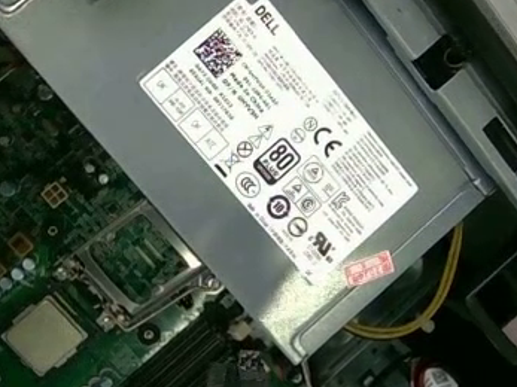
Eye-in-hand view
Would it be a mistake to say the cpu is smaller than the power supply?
no
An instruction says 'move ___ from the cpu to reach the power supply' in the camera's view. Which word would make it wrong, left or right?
left
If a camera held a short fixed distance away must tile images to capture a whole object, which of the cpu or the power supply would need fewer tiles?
the cpu
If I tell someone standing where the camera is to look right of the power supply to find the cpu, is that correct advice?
no
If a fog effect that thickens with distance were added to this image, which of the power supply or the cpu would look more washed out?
the cpu
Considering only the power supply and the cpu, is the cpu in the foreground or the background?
the background
